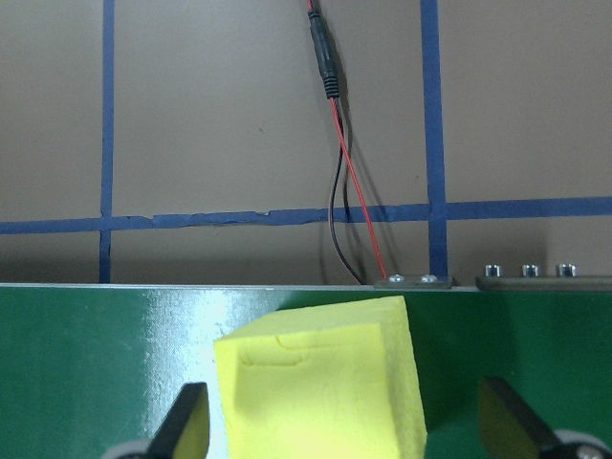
Is pixel 33,109 less than 60cm from the camera?
Answer:
Yes
Is the block near 326,382 less than 30cm from the camera?
Answer:
Yes
Is pixel 344,40 less than 50cm from the camera?
Answer:
Yes
Is pixel 37,271 less than 20cm from the camera?
Answer:
No
Is pixel 431,100 less than 10cm from the camera?
Answer:
No
Is pixel 505,404 less than 20cm from the camera?
Answer:
Yes
